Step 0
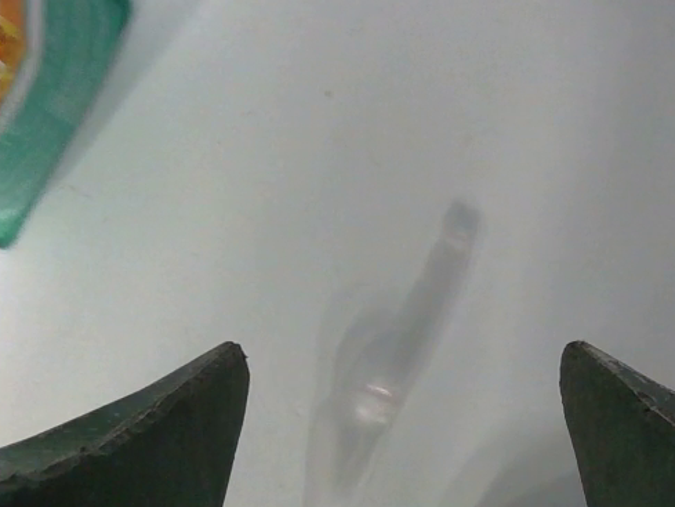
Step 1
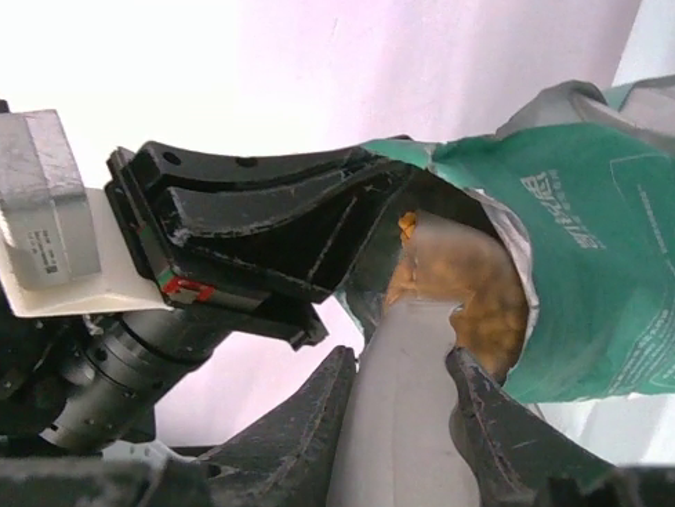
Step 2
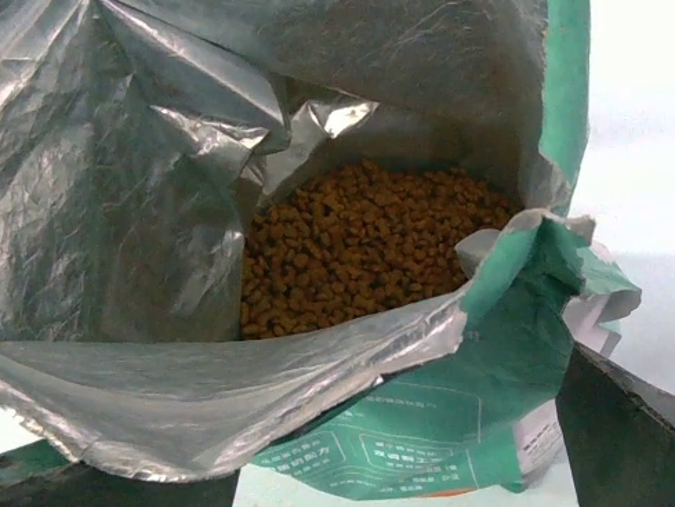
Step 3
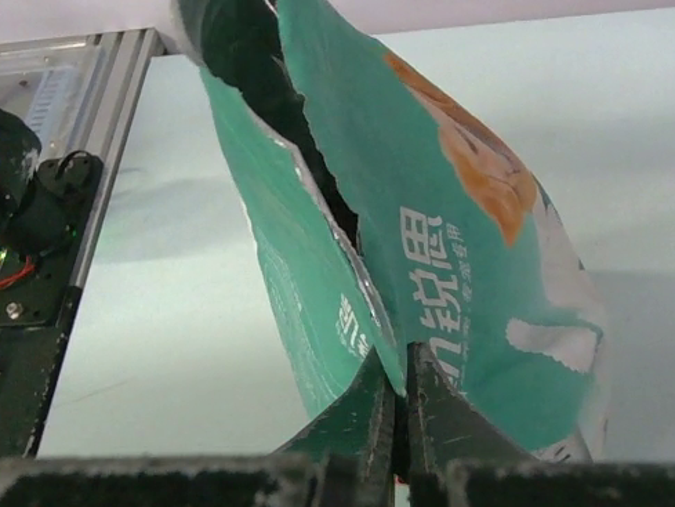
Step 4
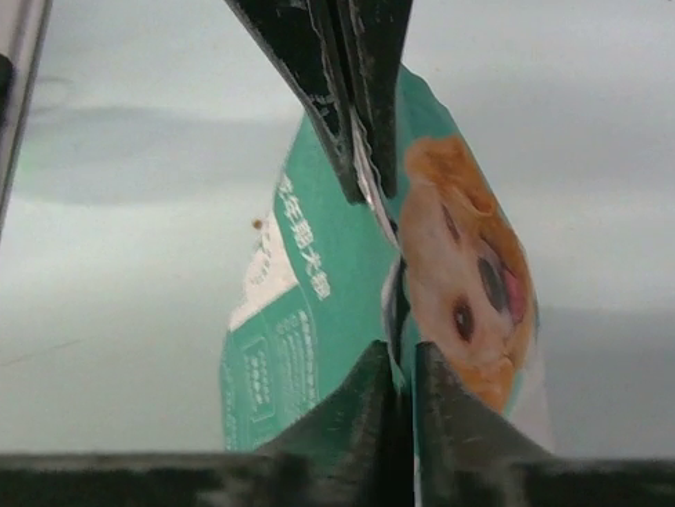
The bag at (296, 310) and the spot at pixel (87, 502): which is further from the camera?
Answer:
bag at (296, 310)
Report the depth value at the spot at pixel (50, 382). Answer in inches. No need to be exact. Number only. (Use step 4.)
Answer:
18
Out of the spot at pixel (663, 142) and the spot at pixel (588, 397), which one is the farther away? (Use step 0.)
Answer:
spot at pixel (663, 142)
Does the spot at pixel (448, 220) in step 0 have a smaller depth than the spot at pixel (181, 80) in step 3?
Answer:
Yes.
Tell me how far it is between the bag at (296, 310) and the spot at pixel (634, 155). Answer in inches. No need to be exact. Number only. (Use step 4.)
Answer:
18
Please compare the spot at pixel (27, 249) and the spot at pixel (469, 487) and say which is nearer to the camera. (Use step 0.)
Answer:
spot at pixel (469, 487)
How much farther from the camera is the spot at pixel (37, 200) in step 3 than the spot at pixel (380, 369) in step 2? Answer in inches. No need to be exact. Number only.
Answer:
20
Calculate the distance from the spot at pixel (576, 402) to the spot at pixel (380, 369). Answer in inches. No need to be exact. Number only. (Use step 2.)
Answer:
3
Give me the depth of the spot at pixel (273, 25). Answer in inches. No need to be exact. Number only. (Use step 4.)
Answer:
4
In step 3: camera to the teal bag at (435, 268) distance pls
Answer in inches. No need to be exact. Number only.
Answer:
7
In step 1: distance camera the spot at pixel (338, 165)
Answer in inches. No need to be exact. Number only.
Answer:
10
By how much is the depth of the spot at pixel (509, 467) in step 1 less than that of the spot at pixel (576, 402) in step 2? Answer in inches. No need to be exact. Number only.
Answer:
2
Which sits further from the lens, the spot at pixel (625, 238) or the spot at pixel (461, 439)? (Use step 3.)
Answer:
spot at pixel (625, 238)
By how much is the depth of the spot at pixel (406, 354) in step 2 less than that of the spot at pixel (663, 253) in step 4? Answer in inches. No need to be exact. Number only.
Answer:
17
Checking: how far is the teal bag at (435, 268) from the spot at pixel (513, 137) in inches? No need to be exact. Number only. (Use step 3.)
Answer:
18
